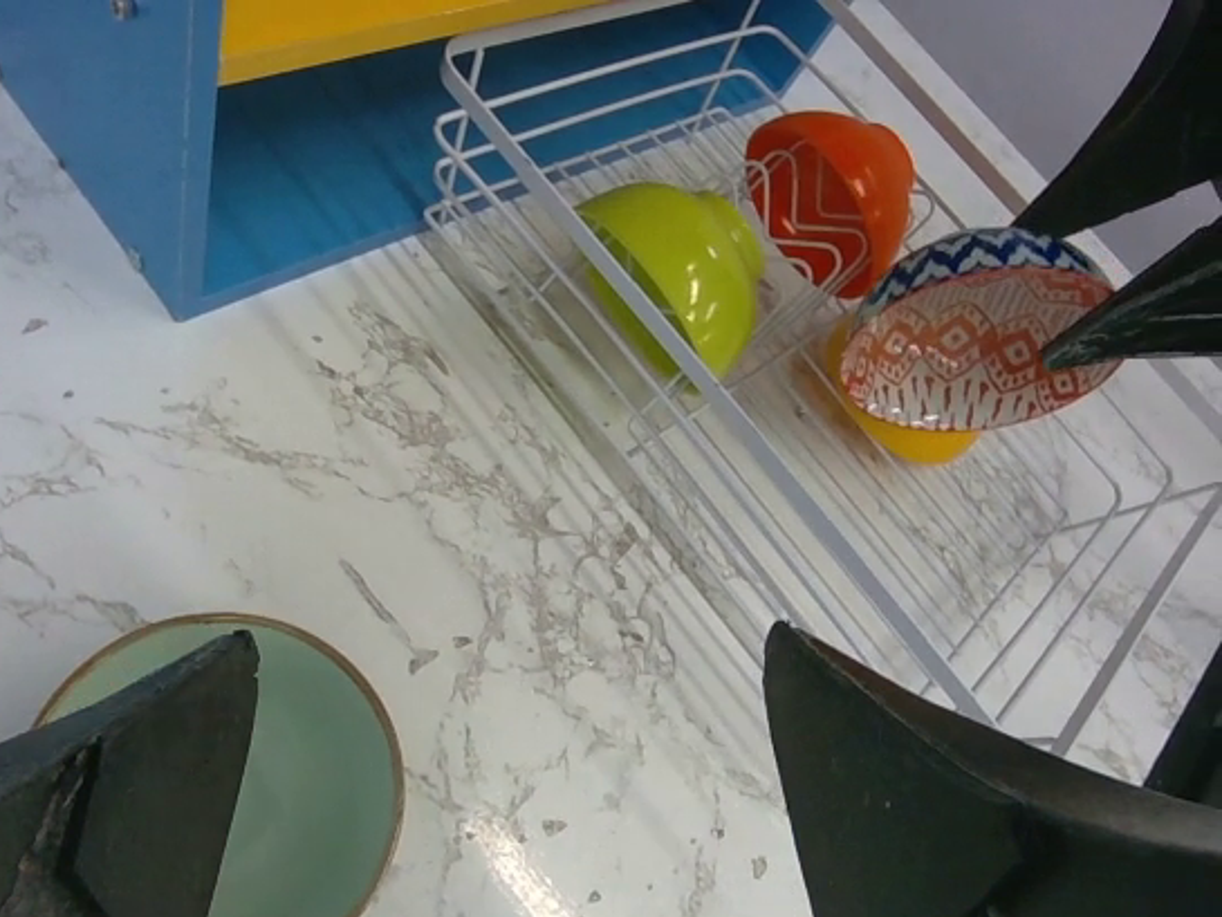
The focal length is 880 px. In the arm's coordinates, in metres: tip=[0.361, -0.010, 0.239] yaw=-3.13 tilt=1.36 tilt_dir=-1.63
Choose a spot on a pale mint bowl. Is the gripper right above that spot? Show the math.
Pale mint bowl: at (294, 810)
Going straight down, the gripper lands at: (351, 820)
Offset right in the picture ≈ -0.018 m
Offset up in the picture ≈ 0.005 m
Picture right, in the arm's axes = (cos(yaw), sin(yaw)) = (cos(-3.13), sin(-3.13)) = (-1.000, -0.012)
Picture up, in the arm's axes = (-sin(yaw), cos(yaw)) = (0.012, -1.000)
Move = offset right × picture right + offset up × picture up = -0.018 × (-1.000, -0.012) + 0.005 × (0.012, -1.000) = (0.018, -0.005) m
New position = tip + move = (0.361, -0.010) + (0.018, -0.005) = (0.379, -0.015) m
Distance to move = √(0.018² + (-0.005)²) = 0.019 m
Lined up (within 0.02 m)? 0.019 < 0.02, so yes
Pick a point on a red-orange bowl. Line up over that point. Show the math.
Red-orange bowl: at (830, 193)
Going straight down, the gripper lands at: (351, 820)
Offset right in the picture ≈ 0.229 m
Offset up in the picture ≈ 0.333 m
Picture right, in the arm's axes = (cos(yaw), sin(yaw)) = (cos(-3.13), sin(-3.13)) = (-1.000, -0.012)
Picture up, in the arm's axes = (-sin(yaw), cos(yaw)) = (0.012, -1.000)
Move = offset right × picture right + offset up × picture up = 0.229 × (-1.000, -0.012) + 0.333 × (0.012, -1.000) = (-0.225, -0.336) m
New position = tip + move = (0.361, -0.010) + (-0.225, -0.336) = (0.136, -0.346) m
Distance to move = √((-0.225)² + (-0.336)²) = 0.404 m
Lined up before moving (within 0.02 m)? 0.404 ≥ 0.02, so no
